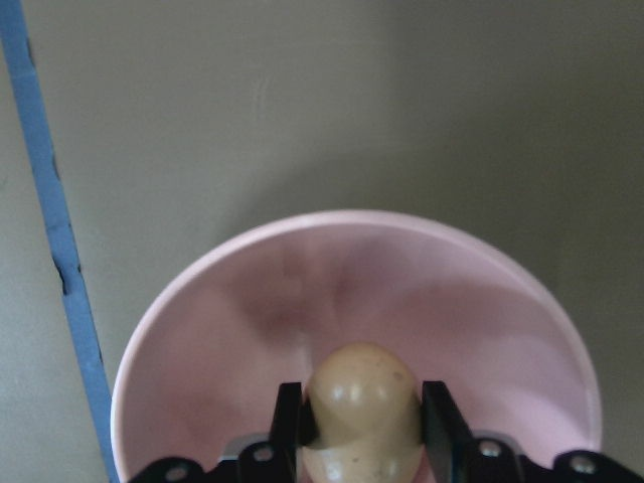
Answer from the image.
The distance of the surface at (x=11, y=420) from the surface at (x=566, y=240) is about 23 centimetres.
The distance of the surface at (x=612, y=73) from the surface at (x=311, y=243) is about 12 centimetres.
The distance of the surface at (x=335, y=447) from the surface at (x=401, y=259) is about 6 centimetres.
